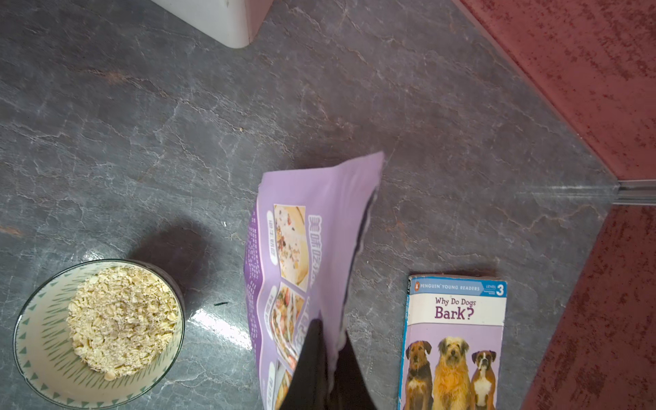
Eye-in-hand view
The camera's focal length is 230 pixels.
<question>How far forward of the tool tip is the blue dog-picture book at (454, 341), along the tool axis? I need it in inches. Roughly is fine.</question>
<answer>6 in</answer>
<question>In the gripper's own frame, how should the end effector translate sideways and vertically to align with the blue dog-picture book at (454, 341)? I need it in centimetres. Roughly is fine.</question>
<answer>19 cm right and 23 cm down</answer>
